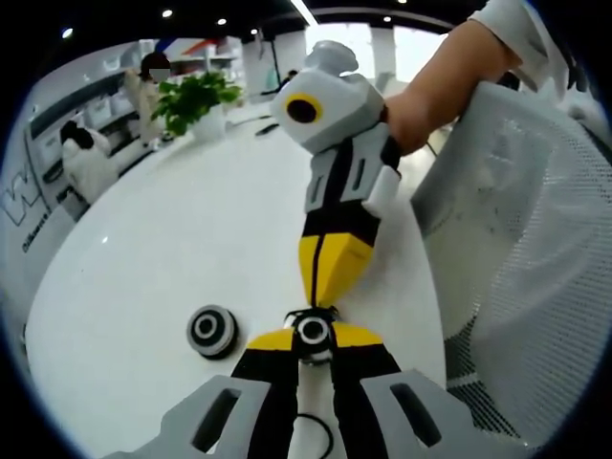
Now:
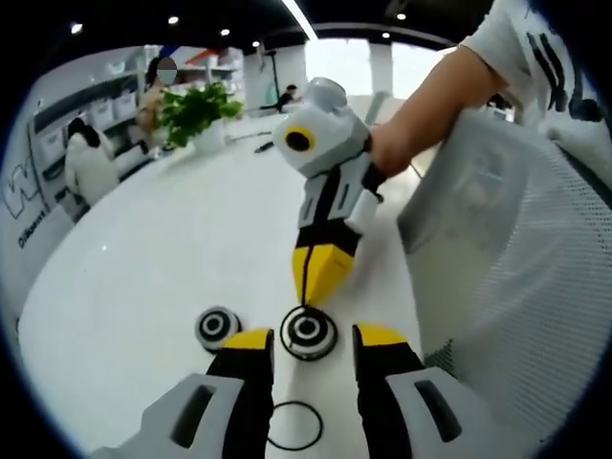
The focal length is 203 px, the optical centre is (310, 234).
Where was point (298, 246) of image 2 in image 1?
[306, 234]
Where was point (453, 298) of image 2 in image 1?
[475, 291]
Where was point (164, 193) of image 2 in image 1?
[163, 184]
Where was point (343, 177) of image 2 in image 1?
[357, 151]
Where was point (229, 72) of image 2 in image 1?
[228, 60]
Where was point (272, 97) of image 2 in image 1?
[273, 82]
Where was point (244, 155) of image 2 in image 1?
[245, 140]
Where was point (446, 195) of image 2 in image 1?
[465, 175]
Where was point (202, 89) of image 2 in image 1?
[199, 76]
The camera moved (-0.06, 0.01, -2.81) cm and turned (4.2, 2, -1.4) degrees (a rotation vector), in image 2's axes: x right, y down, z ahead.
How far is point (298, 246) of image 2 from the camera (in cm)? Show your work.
Match in image 1: (306, 234)
Lens distortion: small
With the camera's turn undone = (306, 234) rotated by (-4.2, -2, 1.4) degrees = (299, 249)
Shift in y = 249 - 246 = 3 px, too small to triangulate
Depth ~ 17.8 cm
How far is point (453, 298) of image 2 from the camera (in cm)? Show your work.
Match in image 1: (475, 291)
Lens distortion: too large to triangulate
Depth ~ 17.7 cm
